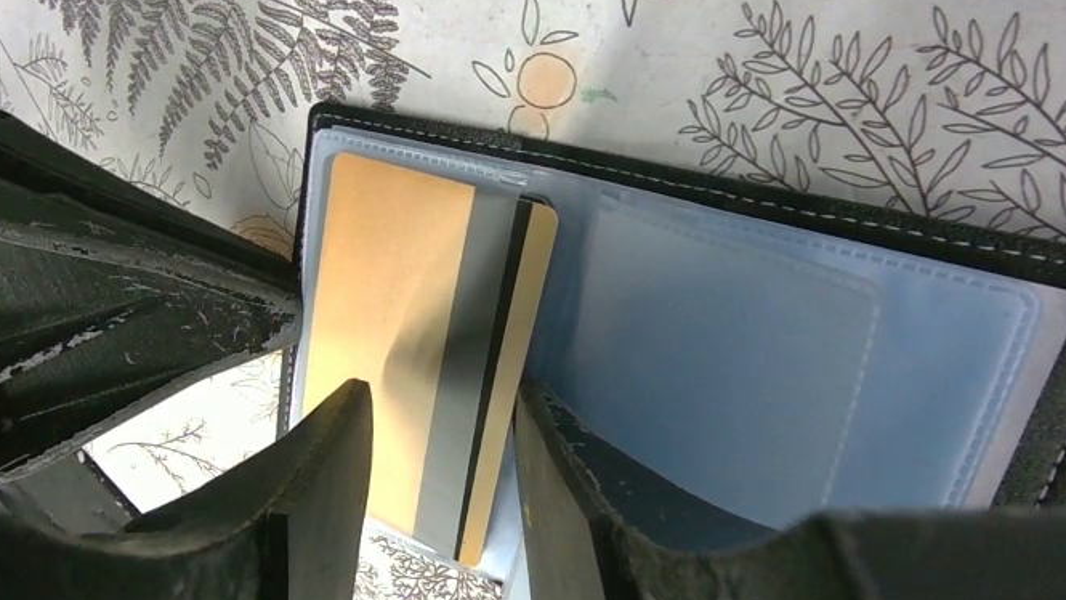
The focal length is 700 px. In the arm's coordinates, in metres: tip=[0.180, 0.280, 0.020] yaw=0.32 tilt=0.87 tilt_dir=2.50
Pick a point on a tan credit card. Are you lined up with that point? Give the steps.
Tan credit card: at (399, 284)
Spot straight below the gripper: (445, 390)
Gap right in the image ≈ -0.010 m
Gap up in the image ≈ 0.022 m
Image right, in the arm's axes = (cos(yaw), sin(yaw)) = (cos(0.32), sin(0.32)) = (0.949, 0.315)
Image up, in the arm's axes = (-sin(yaw), cos(yaw)) = (-0.315, 0.949)
Move = gap right × image right + gap up × image up = -0.010 × (0.949, 0.315) + 0.022 × (-0.315, 0.949) = (-0.016, 0.018) m
New position = tip + move = (0.180, 0.280) + (-0.016, 0.018) = (0.164, 0.298) m
Length of the move = √((-0.016)² + 0.018²) = 0.024 m
Lined up (within 0.02 m)? 0.024 ≥ 0.02, so no
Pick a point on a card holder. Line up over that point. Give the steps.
Card holder: at (784, 364)
Spot straight below the gripper: (445, 390)
Gap right in the image ≈ 0.066 m
Gap up in the image ≈ 0.014 m
Image right, in the arm's axes = (cos(yaw), sin(yaw)) = (cos(0.32), sin(0.32)) = (0.949, 0.315)
Image up, in the arm's axes = (-sin(yaw), cos(yaw)) = (-0.315, 0.949)
Move = gap right × image right + gap up × image up = 0.066 × (0.949, 0.315) + 0.014 × (-0.315, 0.949) = (0.058, 0.034) m
New position = tip + move = (0.180, 0.280) + (0.058, 0.034) = (0.238, 0.314) m
Length of the move = √(0.058² + 0.034²) = 0.067 m
Already lined up (within 0.02 m)? 0.067 ≥ 0.02, so no
